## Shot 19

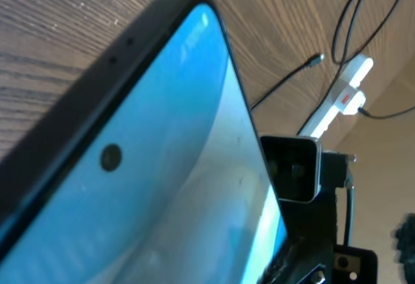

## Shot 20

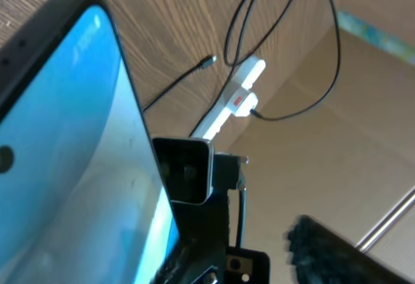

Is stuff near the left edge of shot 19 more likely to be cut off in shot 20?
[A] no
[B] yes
B
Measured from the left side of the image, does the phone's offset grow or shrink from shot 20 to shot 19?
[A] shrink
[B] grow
B
